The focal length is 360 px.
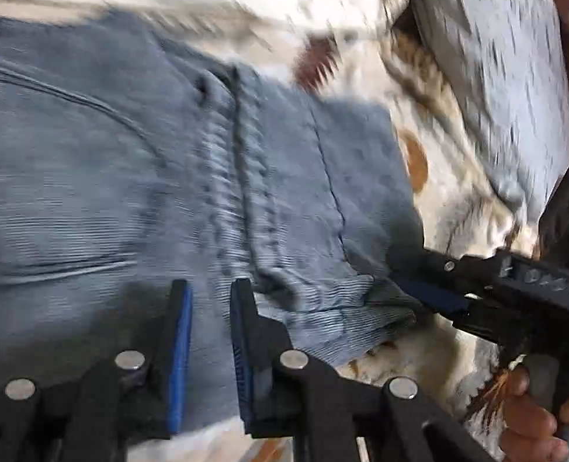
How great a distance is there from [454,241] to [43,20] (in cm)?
44.7

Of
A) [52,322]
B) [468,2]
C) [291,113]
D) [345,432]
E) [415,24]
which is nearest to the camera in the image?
[345,432]

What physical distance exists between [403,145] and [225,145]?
0.280 meters

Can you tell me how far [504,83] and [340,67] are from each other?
289 mm

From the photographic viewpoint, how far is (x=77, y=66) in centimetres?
17.1

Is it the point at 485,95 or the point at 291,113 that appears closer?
the point at 291,113

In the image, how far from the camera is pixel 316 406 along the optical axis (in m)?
0.067

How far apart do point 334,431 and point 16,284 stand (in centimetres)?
14.2

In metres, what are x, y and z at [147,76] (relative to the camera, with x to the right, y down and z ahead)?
(-0.080, -0.093, 0.190)

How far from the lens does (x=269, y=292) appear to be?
19.4cm

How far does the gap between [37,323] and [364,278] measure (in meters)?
0.192

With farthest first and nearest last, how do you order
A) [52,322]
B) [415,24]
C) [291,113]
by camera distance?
[415,24] > [291,113] > [52,322]

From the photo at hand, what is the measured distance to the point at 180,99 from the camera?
197 millimetres

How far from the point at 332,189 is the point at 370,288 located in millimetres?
71

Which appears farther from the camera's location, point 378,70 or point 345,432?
point 378,70

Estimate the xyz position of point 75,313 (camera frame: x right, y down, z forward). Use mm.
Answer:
(-90, 39, 137)

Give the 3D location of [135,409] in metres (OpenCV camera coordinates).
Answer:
(-0.029, 0.039, 0.065)

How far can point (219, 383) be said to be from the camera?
0.150 metres

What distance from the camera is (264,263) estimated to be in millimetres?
191

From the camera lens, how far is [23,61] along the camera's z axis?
0.500 ft

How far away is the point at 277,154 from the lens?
0.719 feet

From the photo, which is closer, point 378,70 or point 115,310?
point 115,310

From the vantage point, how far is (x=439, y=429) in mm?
63
